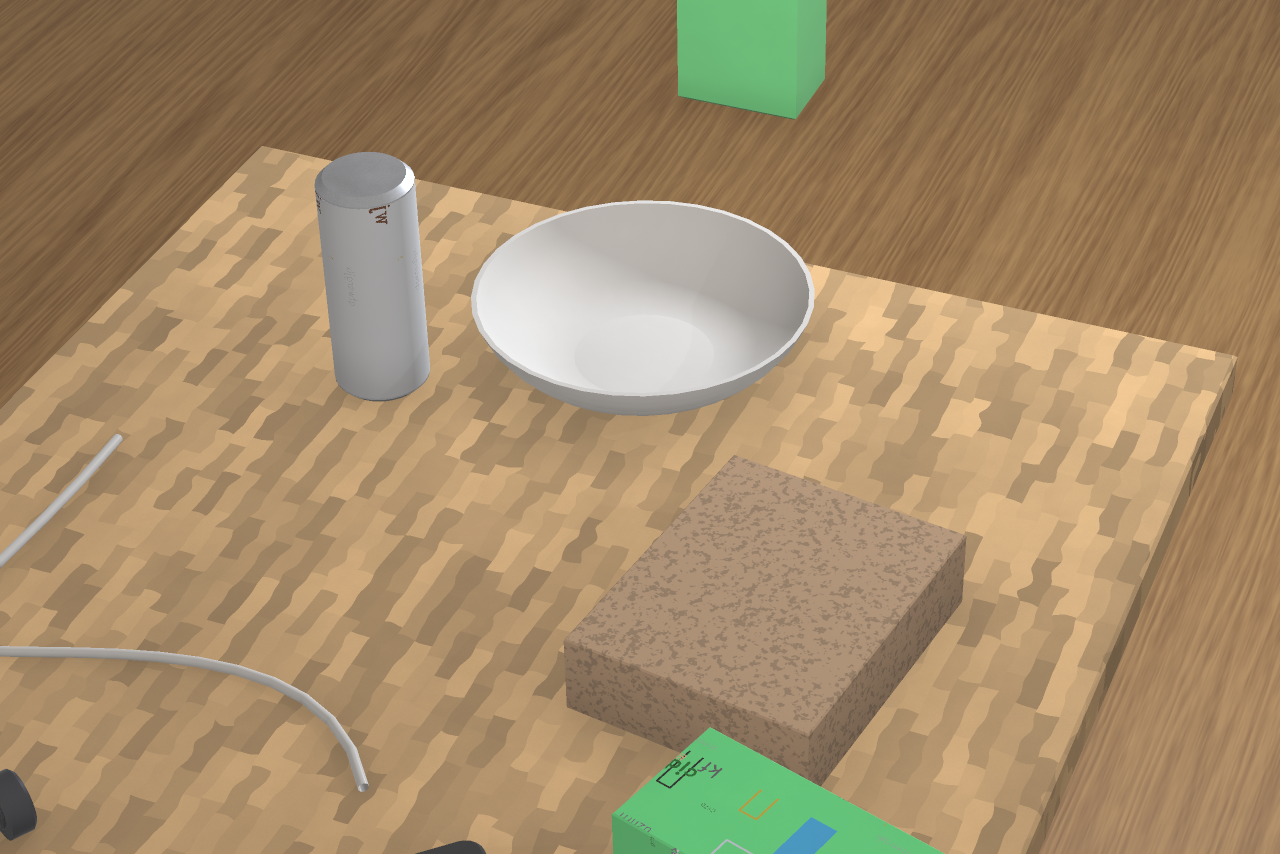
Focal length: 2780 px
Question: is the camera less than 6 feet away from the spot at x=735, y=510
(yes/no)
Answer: Yes

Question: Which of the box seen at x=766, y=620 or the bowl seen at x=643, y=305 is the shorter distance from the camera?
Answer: The box

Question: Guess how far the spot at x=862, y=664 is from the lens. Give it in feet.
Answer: 4.2 feet

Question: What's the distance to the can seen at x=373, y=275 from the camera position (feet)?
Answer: 4.9 feet

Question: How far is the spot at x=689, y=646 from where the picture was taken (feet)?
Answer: 4.3 feet

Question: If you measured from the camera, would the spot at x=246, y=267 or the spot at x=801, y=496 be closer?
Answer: The spot at x=801, y=496

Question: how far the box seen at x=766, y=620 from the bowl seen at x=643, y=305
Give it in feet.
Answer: 1.1 feet

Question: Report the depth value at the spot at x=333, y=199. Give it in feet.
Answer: 4.8 feet

